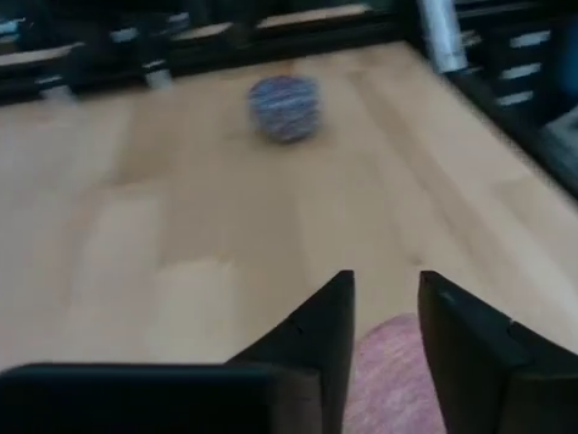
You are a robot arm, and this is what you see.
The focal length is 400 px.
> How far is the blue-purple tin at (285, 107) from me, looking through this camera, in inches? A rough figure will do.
13 in
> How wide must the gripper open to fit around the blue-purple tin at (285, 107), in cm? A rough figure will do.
6 cm
